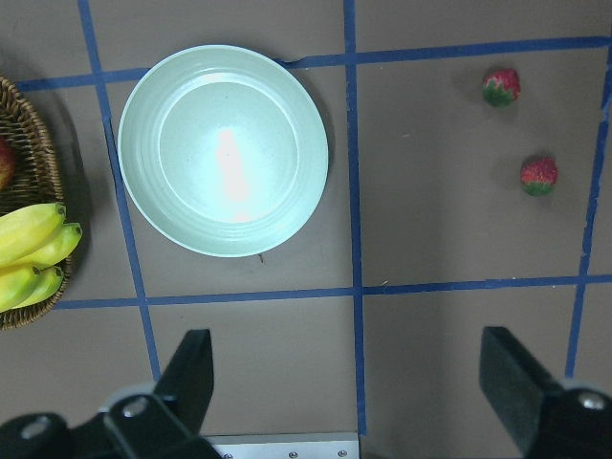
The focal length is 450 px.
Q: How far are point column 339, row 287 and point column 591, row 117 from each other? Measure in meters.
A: 0.296 meters
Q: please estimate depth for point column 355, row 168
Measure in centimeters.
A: 44.3 centimeters
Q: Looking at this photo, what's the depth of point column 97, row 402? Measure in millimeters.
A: 540 millimeters
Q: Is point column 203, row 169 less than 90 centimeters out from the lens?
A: yes
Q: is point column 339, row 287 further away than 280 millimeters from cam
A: yes
